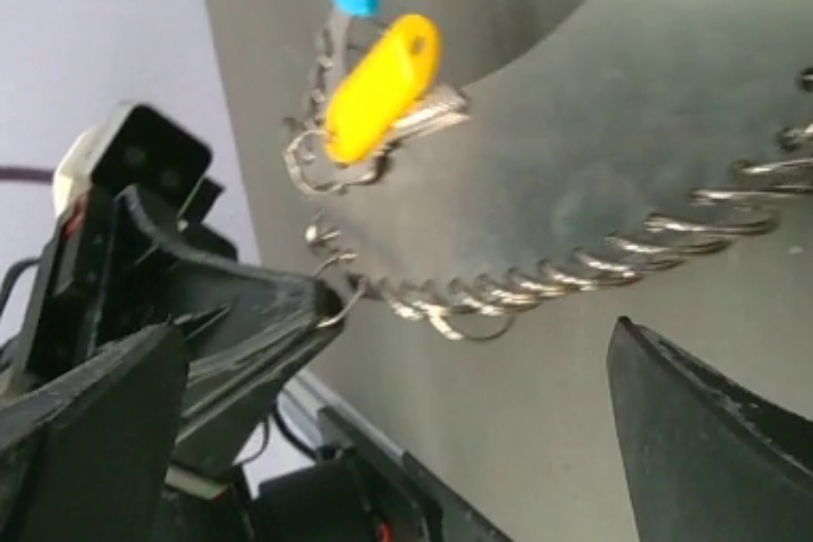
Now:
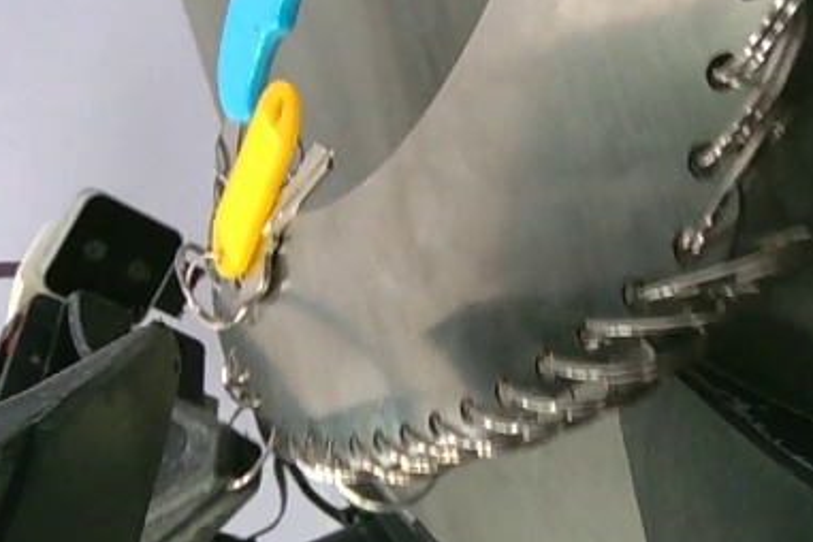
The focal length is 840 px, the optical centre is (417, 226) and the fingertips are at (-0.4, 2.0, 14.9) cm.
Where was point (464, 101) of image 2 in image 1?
[604, 19]
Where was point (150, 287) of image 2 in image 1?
[182, 193]
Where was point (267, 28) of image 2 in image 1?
out of view
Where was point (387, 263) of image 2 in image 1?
[513, 146]
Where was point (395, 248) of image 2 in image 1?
[523, 134]
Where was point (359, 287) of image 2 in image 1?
[479, 164]
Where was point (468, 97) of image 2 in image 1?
[609, 16]
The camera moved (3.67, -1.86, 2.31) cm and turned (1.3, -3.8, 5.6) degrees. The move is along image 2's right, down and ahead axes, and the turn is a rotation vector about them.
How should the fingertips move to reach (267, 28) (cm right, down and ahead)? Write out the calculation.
Match in image 1: out of view, so can't triangulate
Depth ≈ 18.1 cm
Right of the camera = (x - centre x) * depth / focal length = (267 - 417) * 18.1 / 840 = -3.2 cm
Down from the camera = (y - centre y) * depth / focal length = (28 - 226) * 18.1 / 840 = -4.3 cm
From the fingertips = (right, down, depth) - fingertips = (-3.2, -4.3, 18.1) - (-0.4, 2.0, 14.9) = (-2.8, -6.3, 3.2) cm
Between the fingers? no
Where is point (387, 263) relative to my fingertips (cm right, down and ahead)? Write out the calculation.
Match in image 1: (513, 146)
Lens distortion: small
With the camera's turn undone = (513, 146) rotated by (-1.3, 3.8, -5.6) degrees = (562, 153)
Parallax in x = 562 - 387 = 175 px
Pixels from centre = 562 - 417 = 145 px
Depth = (focal length * move right - pixels from centre * move ahead) / parallax = (840 * 3.67 - 145 * 2.31) / 175 = (3082.8 - 334.95) / 175 = 2747.85 / 175 = 15.7 cm
Right of the camera = (x - centre x) * depth / focal length = (387 - 417) * 15.7 / 840 = -0.6 cm
Down from the camera = (y - centre y) * depth / focal length = (263 - 226) * 15.7 / 840 = 0.7 cm
From the fingertips = (right, down, depth) - fingertips = (-0.6, 0.7, 15.7) - (-0.4, 2.0, 14.9) = (-0.2, -1.3, 0.8) cm
Between the fingers? no
